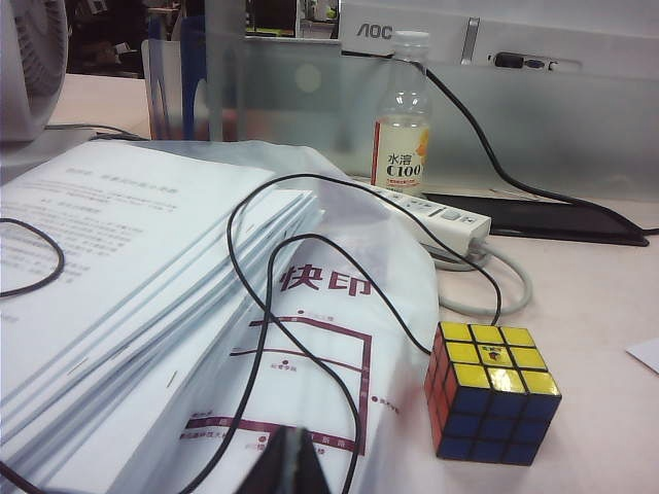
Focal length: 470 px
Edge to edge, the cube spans 8.3 centimeters.
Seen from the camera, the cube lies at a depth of 24.9 centimeters.
